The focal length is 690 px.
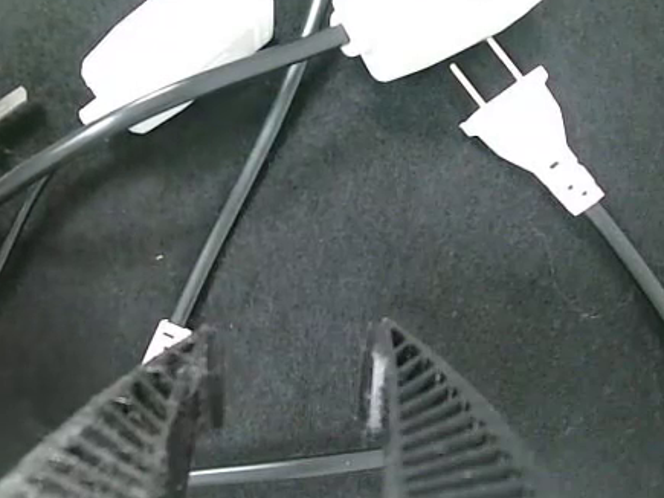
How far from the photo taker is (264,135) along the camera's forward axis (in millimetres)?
191

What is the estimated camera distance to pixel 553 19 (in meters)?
0.20

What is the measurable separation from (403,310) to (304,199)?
41 millimetres

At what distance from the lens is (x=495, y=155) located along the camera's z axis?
198 millimetres

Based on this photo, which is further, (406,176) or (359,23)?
(406,176)

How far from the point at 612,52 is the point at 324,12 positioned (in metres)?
0.08

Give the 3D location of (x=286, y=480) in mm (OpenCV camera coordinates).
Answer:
(-13, 64, 190)

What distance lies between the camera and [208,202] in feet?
0.63

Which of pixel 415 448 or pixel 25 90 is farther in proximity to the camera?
pixel 25 90

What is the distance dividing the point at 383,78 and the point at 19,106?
99mm

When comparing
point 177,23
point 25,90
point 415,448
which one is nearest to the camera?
point 415,448

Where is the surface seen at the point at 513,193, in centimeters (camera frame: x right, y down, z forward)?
(5.0, -1.5, 19.8)

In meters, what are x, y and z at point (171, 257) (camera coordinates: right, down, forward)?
(-0.045, 0.002, 0.191)

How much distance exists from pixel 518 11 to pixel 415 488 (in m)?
0.13

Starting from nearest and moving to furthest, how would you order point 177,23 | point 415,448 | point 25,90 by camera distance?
point 415,448 → point 177,23 → point 25,90

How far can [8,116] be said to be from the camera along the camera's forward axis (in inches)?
7.45

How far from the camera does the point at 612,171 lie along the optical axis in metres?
0.20

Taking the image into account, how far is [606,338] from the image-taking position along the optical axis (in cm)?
19.8

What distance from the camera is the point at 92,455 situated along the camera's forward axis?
0.310 feet

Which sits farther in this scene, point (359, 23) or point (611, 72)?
point (611, 72)

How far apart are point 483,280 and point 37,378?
0.13 metres

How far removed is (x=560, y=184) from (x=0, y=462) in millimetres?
170

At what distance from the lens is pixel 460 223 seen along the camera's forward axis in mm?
196
